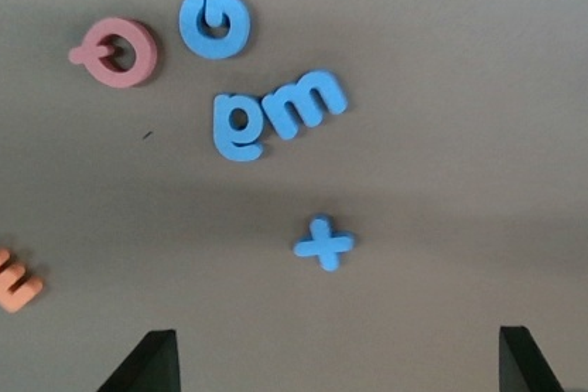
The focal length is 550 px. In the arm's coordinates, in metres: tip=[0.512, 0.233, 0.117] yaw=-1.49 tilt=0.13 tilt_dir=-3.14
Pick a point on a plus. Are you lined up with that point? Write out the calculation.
Plus: at (325, 245)
Spot straight below the gripper: (354, 195)
Gap right in the picture: about -0.015 m
Gap up in the picture: about -0.024 m
Picture right, in the arm's axes = (cos(yaw), sin(yaw)) = (cos(-1.49), sin(-1.49)) = (0.081, -0.997)
Picture up, in the arm's axes = (-sin(yaw), cos(yaw)) = (0.997, 0.081)
Move = gap right * picture right + gap up * picture up = -0.015 * (0.081, -0.997) + (-0.024) * (0.997, 0.081) = (-0.025, 0.013) m
New position = tip + move = (0.512, 0.233) + (-0.025, 0.013) = (0.487, 0.246) m
Length of the move = sqrt((-0.025)^2 + 0.013^2) = 0.028 m
Lined up (within 0.02 m)? 0.028 >= 0.02, so no
